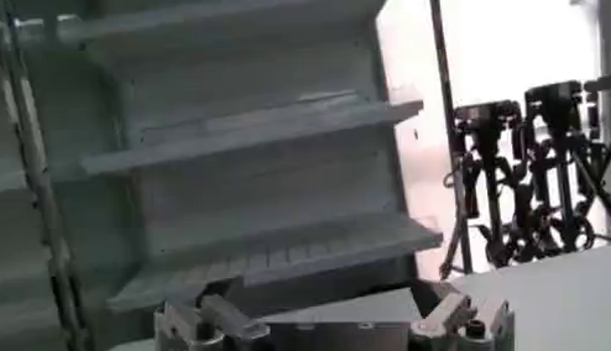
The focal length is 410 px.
Q1. farther from camera: the surface at (106, 26) than the surface at (544, 97)? Answer yes or no.
A1. No

Q2. distance from camera to the surface at (251, 293) in m?
A2. 1.36 m.

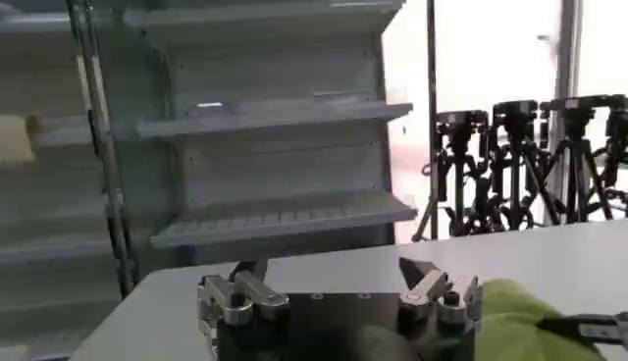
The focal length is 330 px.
Q3. farther from camera: the surface at (220, 80) than the surface at (89, 95)? Answer yes or no.
A3. Yes

Q4. distance from camera to the surface at (158, 36) in m?
A4. 1.11 m.

